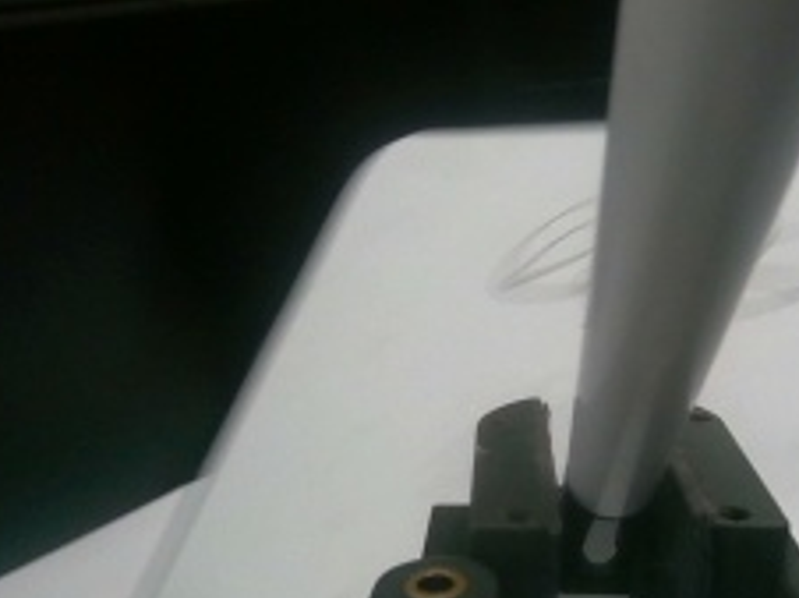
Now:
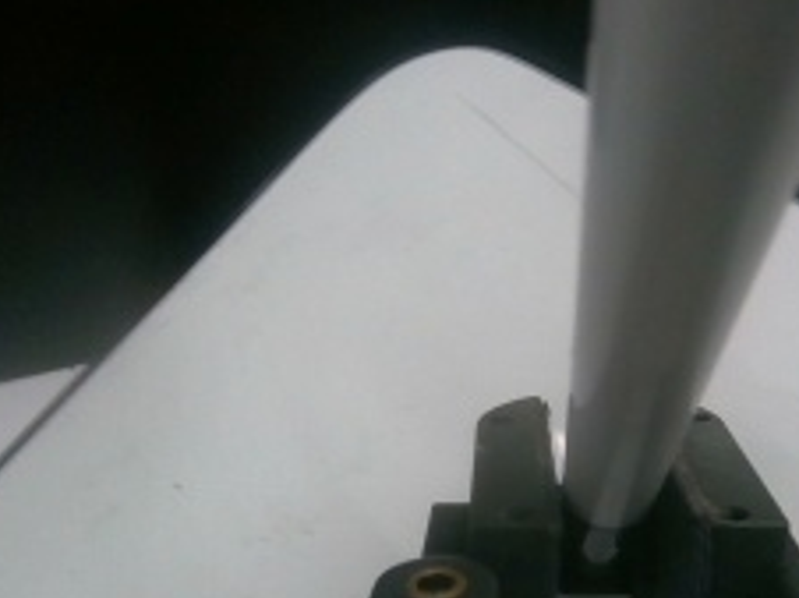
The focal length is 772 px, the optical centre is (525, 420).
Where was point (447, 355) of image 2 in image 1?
[440, 248]
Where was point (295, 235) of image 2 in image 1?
[360, 244]
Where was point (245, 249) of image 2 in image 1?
[339, 261]
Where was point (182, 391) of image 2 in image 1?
[330, 326]
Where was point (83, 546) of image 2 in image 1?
[307, 404]
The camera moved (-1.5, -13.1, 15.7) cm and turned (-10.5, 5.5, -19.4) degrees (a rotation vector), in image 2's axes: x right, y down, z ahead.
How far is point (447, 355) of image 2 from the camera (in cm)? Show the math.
In image 1: (440, 248)
Lens distortion: small
Without the rotation = (440, 248) rotated by (10.5, -5.5, 19.4) degrees = (450, 57)
Shift in y = 57 − 355 = -298 px
Pixels from centre = 57 − 420 = -363 px
Depth = (focal length × move down − pixels from centre × move ahead) ÷ shift = (772 × (-13.1) − (-363) × 15.7) ÷ (-298) = (-10113.2 − (-5699.1)) ÷ (-298) = -4414.1 ÷ (-298) = 14.8 cm
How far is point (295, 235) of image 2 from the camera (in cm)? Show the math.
In image 1: (360, 244)
Lens distortion: small
Without the rotation = (360, 244) rotated by (10.5, -5.5, 19.4) degrees = (368, 20)
Shift in y = 20 − 235 = -215 px
Pixels from centre = 20 − 420 = -400 px
Depth = (focal length × move down − pixels from centre × move ahead) ÷ shift = (772 × (-13.1) − (-400) × 15.7) ÷ (-215) = (-10113.2 − (-6280)) ÷ (-215) = -3833.2 ÷ (-215) = 17.8 cm
